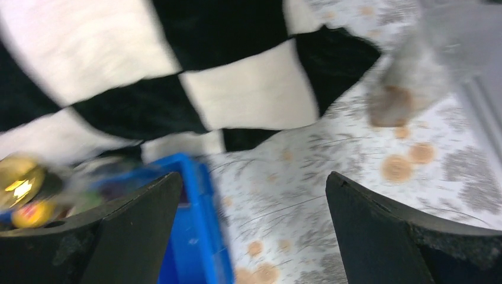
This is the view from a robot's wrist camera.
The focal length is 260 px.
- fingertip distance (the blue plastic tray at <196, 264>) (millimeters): 304
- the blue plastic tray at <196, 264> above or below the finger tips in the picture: below
